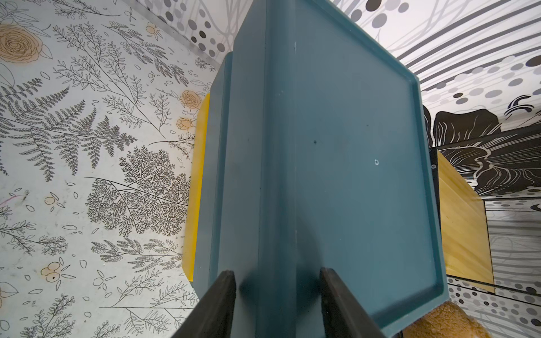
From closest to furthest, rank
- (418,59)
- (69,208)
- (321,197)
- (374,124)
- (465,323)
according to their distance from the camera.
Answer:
1. (321,197)
2. (374,124)
3. (69,208)
4. (418,59)
5. (465,323)

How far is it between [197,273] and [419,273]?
188 millimetres

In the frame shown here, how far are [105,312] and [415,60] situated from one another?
0.494 m

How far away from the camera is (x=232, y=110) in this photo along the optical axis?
0.141m

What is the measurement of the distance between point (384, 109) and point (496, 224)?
77.4cm

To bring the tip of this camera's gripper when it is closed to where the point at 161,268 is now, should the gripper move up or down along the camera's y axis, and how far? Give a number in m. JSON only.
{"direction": "down", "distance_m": 0.068}

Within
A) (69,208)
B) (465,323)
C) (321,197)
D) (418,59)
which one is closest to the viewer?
(321,197)

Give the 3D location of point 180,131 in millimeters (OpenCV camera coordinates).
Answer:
(-137, -53, 279)

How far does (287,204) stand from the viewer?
8.9 centimetres

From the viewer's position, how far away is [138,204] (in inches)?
9.40

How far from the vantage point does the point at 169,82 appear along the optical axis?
28.2 cm

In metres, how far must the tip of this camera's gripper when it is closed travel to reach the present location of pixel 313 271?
0.021

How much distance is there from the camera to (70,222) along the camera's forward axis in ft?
0.671

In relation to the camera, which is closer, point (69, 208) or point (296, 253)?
point (296, 253)

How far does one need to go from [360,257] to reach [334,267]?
0.079 feet

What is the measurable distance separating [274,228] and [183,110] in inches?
10.46

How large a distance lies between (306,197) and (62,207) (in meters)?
0.264

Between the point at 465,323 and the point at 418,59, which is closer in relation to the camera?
the point at 418,59

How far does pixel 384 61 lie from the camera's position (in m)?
0.177

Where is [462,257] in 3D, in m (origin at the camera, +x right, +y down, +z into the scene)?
(0.357, 0.155, 0.356)

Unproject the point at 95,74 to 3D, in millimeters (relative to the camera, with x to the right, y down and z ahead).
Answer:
(-222, -111, 236)

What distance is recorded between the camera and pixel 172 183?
263 mm

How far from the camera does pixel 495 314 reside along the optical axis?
21.28 inches

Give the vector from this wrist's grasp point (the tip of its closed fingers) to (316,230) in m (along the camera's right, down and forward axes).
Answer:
(0.024, -0.019, 0.010)

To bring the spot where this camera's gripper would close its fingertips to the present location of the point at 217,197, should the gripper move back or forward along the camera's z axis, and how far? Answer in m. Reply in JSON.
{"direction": "forward", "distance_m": 0.051}

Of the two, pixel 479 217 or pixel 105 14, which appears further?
pixel 479 217

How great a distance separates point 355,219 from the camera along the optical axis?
124 millimetres
